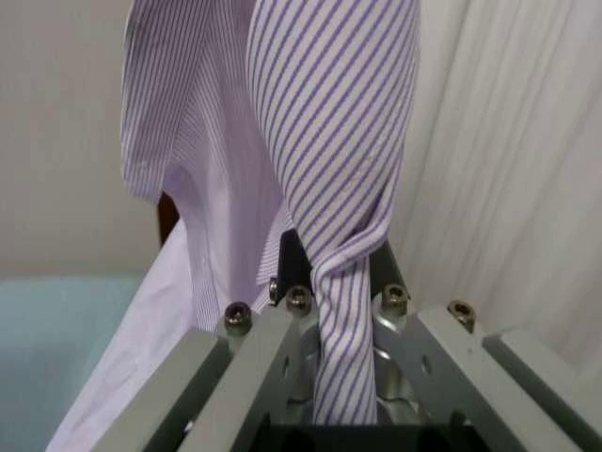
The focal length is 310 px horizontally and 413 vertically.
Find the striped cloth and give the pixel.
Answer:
[328, 170]

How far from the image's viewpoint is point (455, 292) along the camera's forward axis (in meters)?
0.477

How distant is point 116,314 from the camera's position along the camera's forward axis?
0.513 meters

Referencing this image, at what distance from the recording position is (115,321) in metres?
0.509

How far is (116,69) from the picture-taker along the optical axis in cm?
44.2
